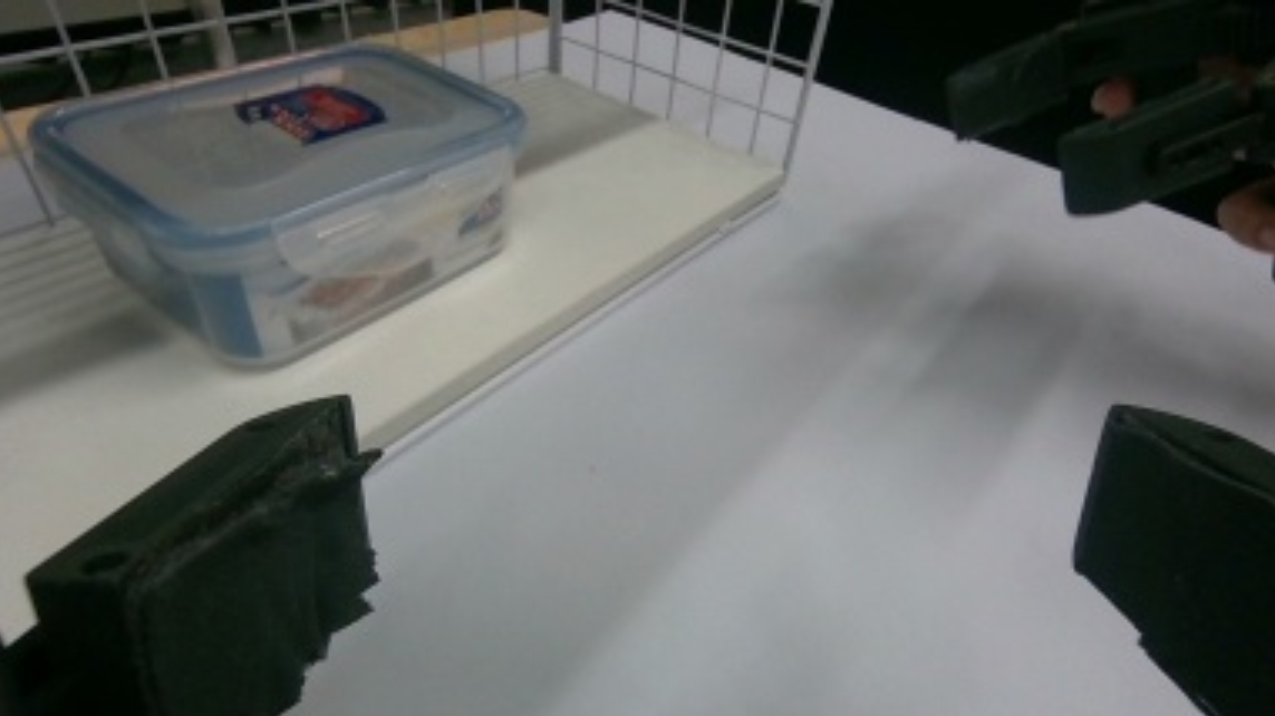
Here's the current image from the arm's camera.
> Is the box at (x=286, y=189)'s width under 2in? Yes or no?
No.
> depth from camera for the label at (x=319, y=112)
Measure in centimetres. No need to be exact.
Approx. 22cm.
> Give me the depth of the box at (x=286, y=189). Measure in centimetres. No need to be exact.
Approx. 19cm.
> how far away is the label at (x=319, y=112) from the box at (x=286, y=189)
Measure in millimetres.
Approx. 46mm.
